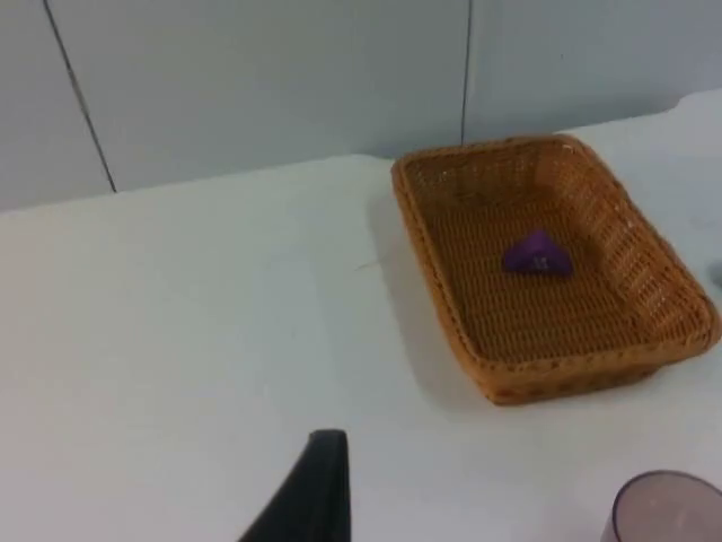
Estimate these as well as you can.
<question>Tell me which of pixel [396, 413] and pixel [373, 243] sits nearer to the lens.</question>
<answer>pixel [396, 413]</answer>
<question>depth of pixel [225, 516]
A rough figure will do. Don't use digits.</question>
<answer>forty-eight centimetres</answer>
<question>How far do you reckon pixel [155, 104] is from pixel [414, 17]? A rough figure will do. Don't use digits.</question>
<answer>twenty-nine centimetres</answer>
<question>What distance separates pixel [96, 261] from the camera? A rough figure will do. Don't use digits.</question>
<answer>sixty-eight centimetres</answer>
